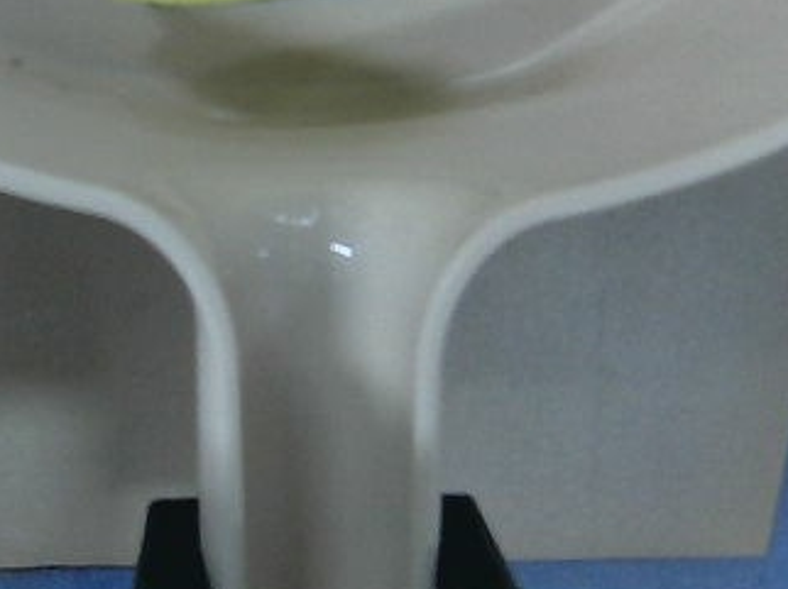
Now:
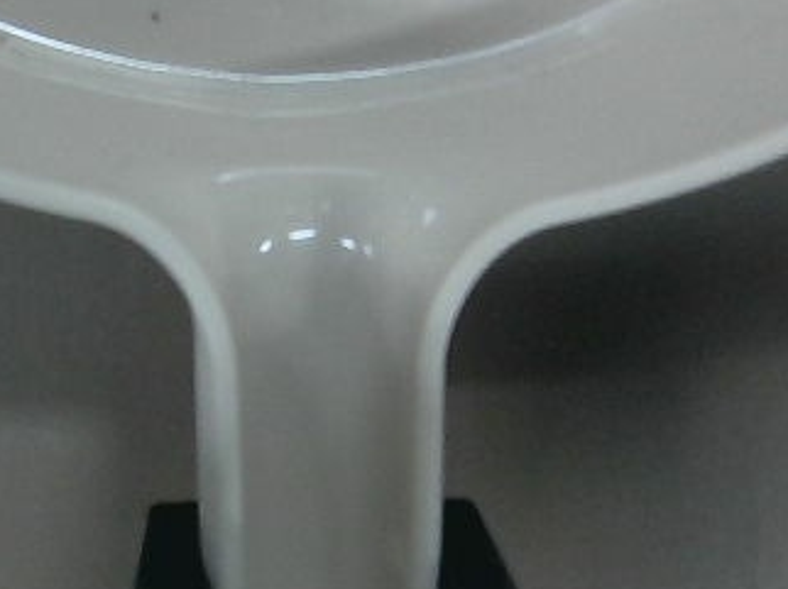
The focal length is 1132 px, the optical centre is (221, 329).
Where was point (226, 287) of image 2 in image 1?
moved
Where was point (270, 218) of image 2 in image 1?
moved
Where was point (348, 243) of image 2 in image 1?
moved
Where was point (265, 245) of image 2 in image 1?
moved
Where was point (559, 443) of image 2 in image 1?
out of view
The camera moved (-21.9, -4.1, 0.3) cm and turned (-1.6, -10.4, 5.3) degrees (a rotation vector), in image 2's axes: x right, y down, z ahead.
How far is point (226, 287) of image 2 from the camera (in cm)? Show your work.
Same point in image 1: it moved, so can't triangulate
Depth: about 14.2 cm
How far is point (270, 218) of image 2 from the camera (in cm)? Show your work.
Same point in image 1: it moved, so can't triangulate
Depth: about 14.7 cm
